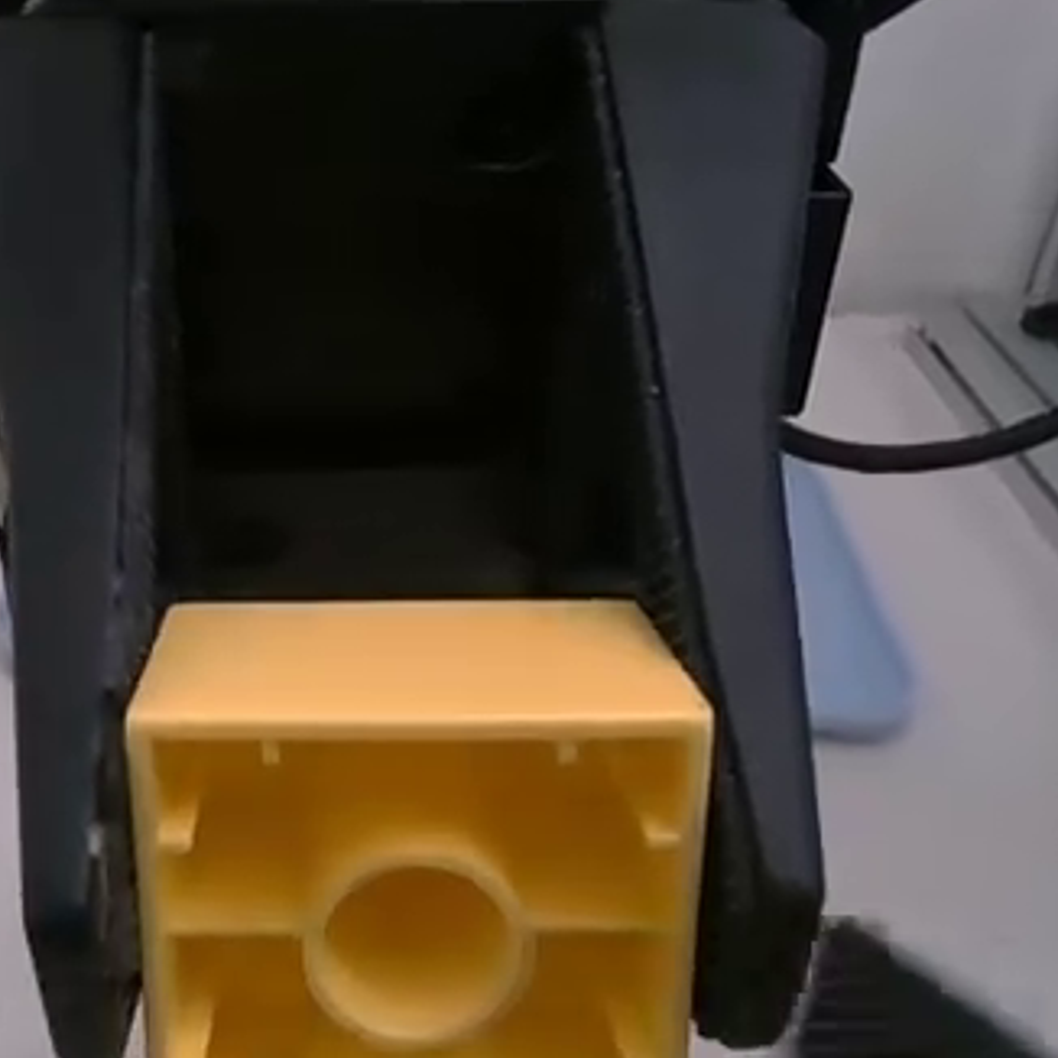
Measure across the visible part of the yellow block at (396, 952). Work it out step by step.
Physical span ≈ 3.1 cm
Endpoints: (147, 952), (689, 952)
Span in the image = 689 − 147 = 542 px
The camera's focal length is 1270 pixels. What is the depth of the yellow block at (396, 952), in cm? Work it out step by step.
Depth = focal length × physical span ÷ span in the image = 1270 × 3.1 ÷ 542 = 7.3 cm
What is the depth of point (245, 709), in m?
0.069
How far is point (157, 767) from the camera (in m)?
0.069
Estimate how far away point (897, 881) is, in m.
0.442
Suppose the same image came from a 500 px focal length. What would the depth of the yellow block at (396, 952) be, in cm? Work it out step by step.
Depth = focal length × physical span ÷ span in the image = 500 × 3.1 ÷ 542 = 2.9 cm
